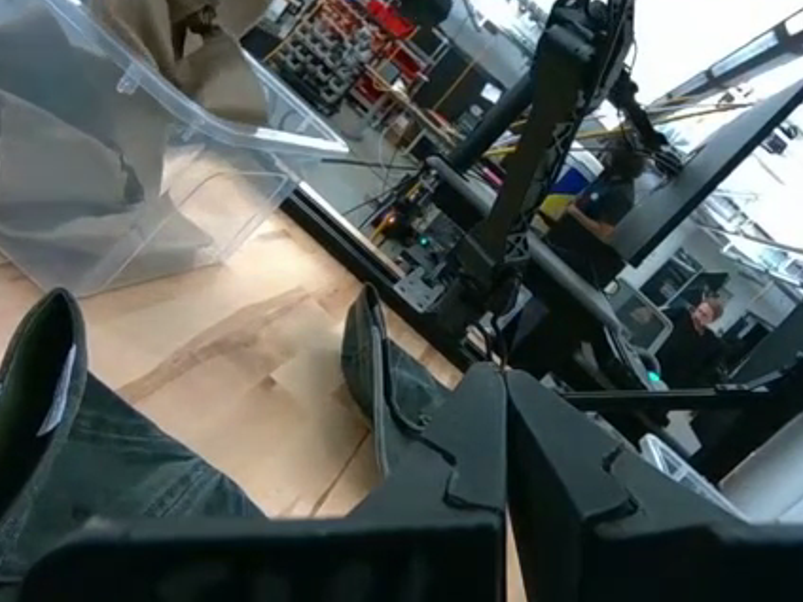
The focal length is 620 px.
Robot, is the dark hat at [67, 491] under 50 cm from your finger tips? yes
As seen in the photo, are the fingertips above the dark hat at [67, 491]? yes
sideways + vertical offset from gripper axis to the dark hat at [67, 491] left: 17.2 cm and down: 11.2 cm
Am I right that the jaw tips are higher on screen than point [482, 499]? yes
